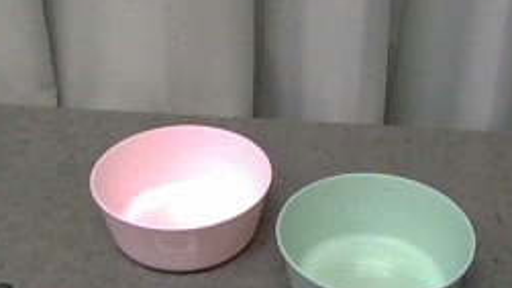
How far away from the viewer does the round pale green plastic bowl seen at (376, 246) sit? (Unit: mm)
About 536 mm from the camera.
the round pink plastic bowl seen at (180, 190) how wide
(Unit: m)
Somewhere near 0.112 m.
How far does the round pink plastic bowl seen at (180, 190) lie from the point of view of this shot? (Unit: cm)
Close to 59.1 cm.
